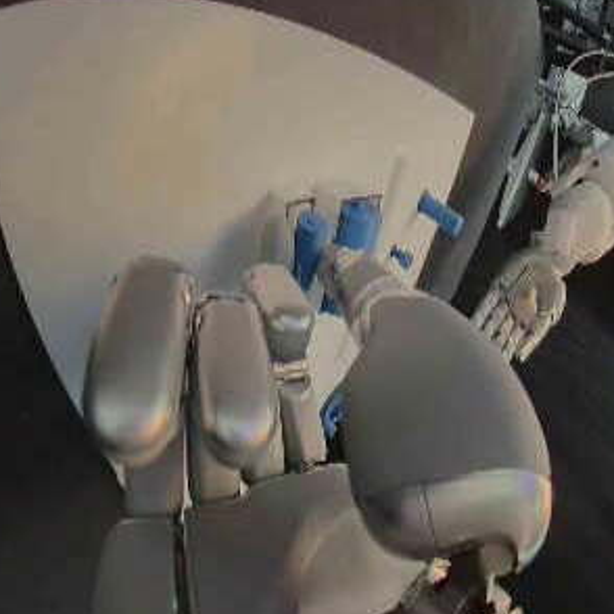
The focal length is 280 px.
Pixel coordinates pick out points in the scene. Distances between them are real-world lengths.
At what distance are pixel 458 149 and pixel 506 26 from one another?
153mm

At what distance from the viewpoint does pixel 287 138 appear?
12.7 cm

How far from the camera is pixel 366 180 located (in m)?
0.184

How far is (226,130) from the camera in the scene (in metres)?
0.105

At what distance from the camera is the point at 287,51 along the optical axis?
103mm

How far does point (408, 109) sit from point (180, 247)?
17.2cm

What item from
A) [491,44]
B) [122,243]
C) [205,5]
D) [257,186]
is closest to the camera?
[205,5]

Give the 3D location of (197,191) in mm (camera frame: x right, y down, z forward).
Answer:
(-46, -38, 109)

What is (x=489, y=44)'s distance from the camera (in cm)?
21.5

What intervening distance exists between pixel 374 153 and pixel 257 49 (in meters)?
0.106

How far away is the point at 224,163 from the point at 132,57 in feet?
0.169

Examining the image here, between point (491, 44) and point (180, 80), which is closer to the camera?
point (180, 80)

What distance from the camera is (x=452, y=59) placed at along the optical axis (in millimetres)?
184

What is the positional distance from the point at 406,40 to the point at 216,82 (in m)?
0.131

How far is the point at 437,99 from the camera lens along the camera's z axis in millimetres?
198

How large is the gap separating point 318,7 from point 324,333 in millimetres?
191

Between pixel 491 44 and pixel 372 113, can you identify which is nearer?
pixel 372 113

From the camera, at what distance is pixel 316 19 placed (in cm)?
10.3

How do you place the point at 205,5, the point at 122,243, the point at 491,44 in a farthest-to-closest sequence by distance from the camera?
the point at 491,44 > the point at 122,243 > the point at 205,5

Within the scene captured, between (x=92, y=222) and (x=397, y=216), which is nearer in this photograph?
(x=92, y=222)

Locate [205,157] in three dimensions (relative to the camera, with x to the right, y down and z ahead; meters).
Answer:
(-0.042, -0.048, 0.105)

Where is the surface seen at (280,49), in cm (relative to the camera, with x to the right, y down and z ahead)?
(-1.2, -8.8, 10.1)

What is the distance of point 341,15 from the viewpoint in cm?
10.9
